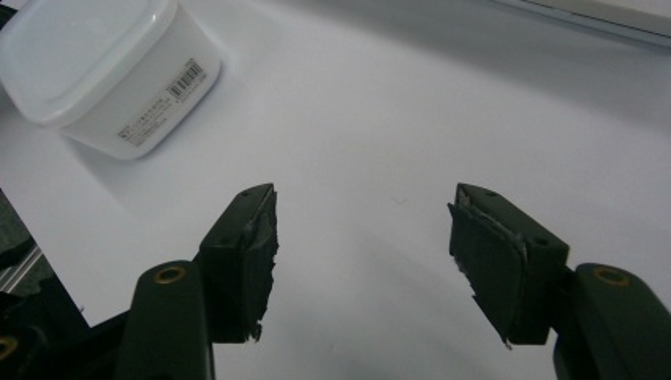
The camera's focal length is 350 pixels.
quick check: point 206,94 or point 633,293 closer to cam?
point 633,293

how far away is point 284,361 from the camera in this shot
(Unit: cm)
16.8

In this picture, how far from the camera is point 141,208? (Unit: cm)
22.7

